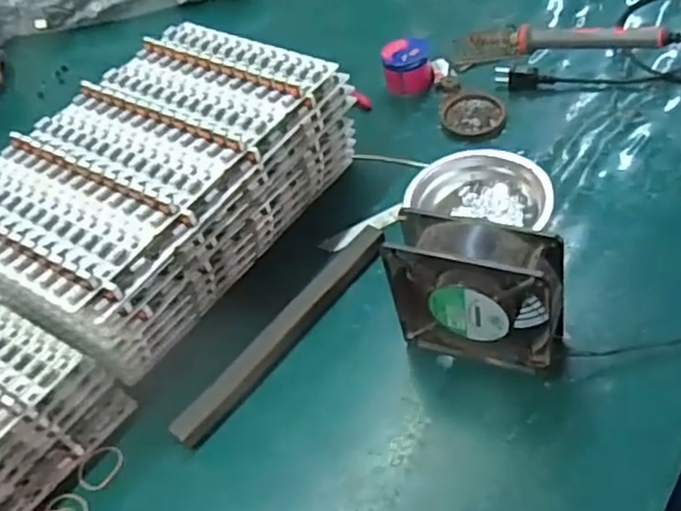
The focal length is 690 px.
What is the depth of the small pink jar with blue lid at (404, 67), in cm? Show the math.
Edge pixels: (407, 38), (407, 96)
True span ≈ 6.5 cm
Span in pixels = 96 - 38 = 58 px
Distance = focal length * true span / span in pixels = 690 * 6.5 / 58 = 77.3 cm
